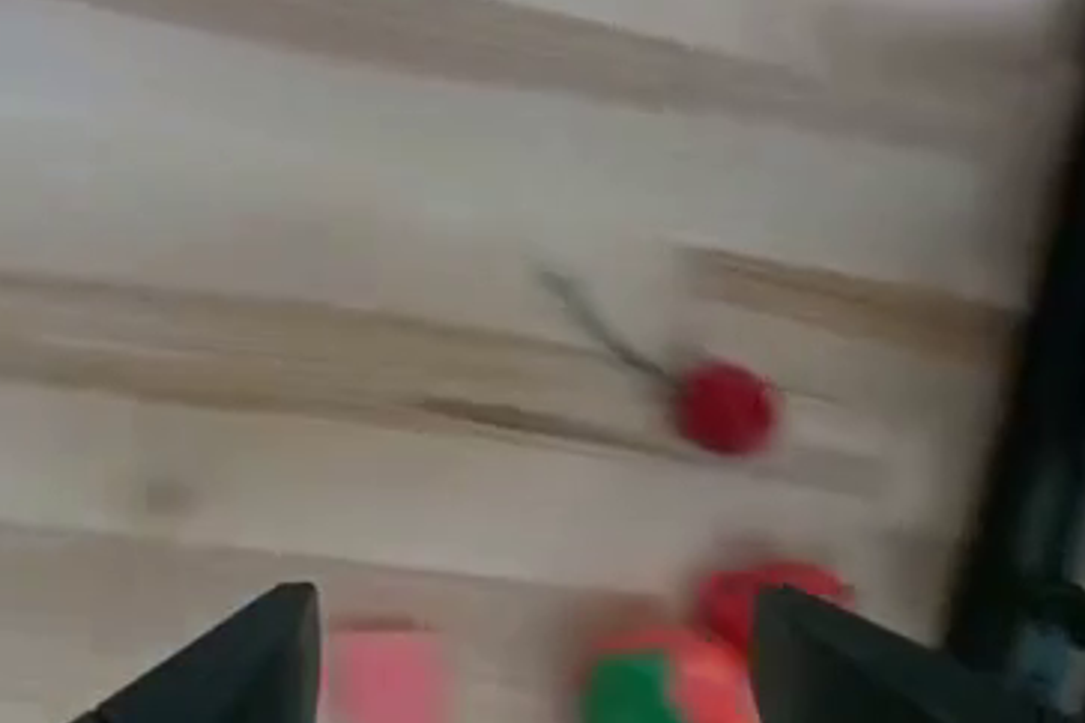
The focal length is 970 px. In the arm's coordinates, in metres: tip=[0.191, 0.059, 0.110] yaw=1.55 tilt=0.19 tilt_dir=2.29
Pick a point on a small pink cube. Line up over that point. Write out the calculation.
Small pink cube: pixel (390, 697)
Going straight down, the gripper lands at: (437, 417)
Error right in the image ≈ -0.013 m
Error up in the image ≈ -0.068 m
Image right, in the arm's axes = (cos(yaw), sin(yaw)) = (cos(1.55), sin(1.55)) = (0.021, 1.000)
Image up, in the arm's axes = (-sin(yaw), cos(yaw)) = (-1.000, 0.021)
Move = error right · image right + error up · image up = -0.013 · (0.021, 1.000) + (-0.068) · (-1.000, 0.021) = (0.068, -0.014) m
Target = tip + move = (0.191, 0.059) + (0.068, -0.014) = (0.259, 0.045) m
Distance to move = √(0.068² + (-0.014)²) = 0.069 m
Lined up before the move (within 0.02 m)? 0.069 ≥ 0.02, so no
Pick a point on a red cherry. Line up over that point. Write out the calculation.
Red cherry: pixel (727, 398)
Going straight down, the gripper lands at: (437, 417)
Error right in the image ≈ 0.071 m
Error up in the image ≈ 0.003 m
Image right, in the arm's axes = (cos(yaw), sin(yaw)) = (cos(1.55), sin(1.55)) = (0.021, 1.000)
Image up, in the arm's axes = (-sin(yaw), cos(yaw)) = (-1.000, 0.021)
Move = error right · image right + error up · image up = 0.071 · (0.021, 1.000) + 0.003 · (-1.000, 0.021) = (-0.002, 0.071) m
Target = tip + move = (0.191, 0.059) + (-0.002, 0.071) = (0.189, 0.130) m
Distance to move = √((-0.002)² + 0.071²) = 0.071 m
Lined up before the move (within 0.02 m)? 0.071 ≥ 0.02, so no
